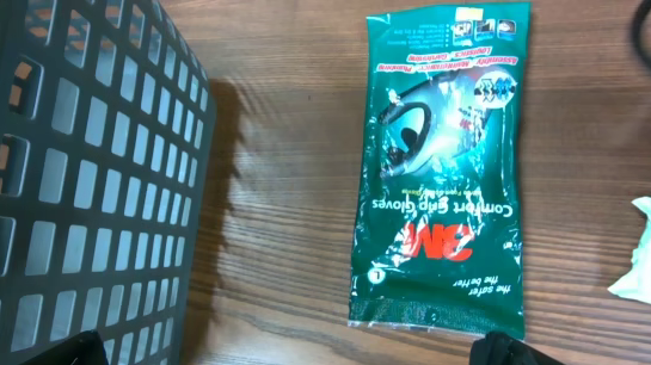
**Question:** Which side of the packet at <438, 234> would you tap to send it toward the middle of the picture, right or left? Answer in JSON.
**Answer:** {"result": "right"}

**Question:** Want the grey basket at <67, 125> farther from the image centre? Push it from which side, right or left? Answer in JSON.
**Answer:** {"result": "right"}

